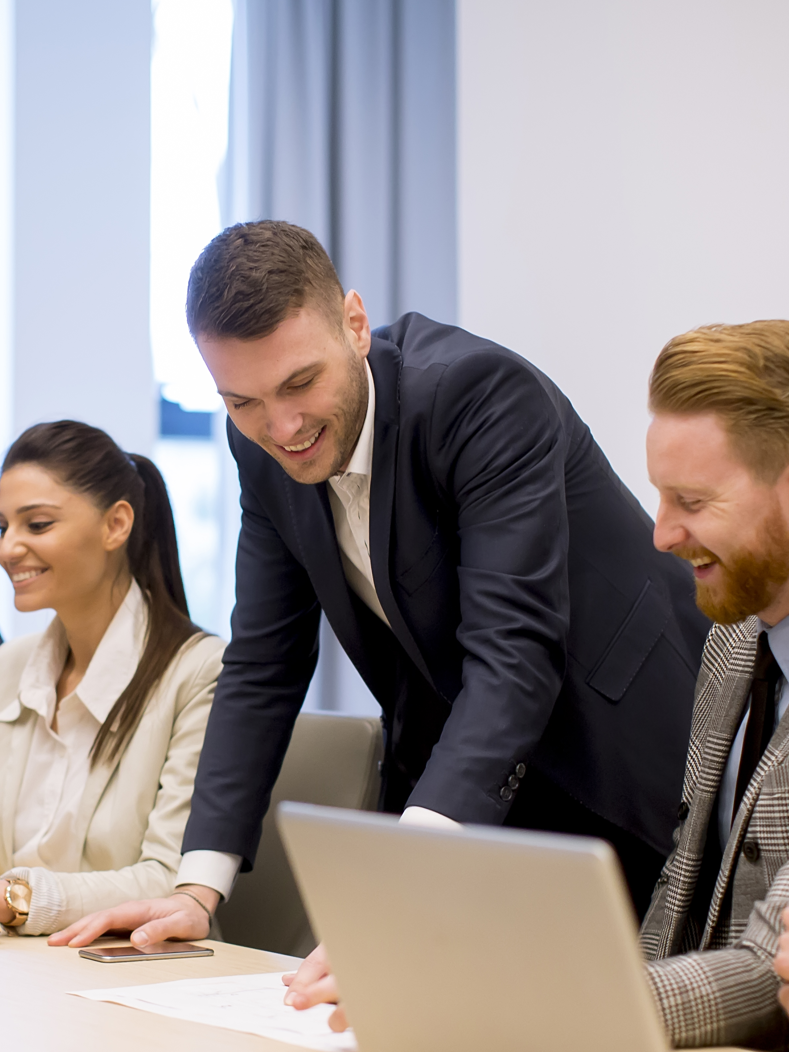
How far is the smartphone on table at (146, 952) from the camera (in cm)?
176.8
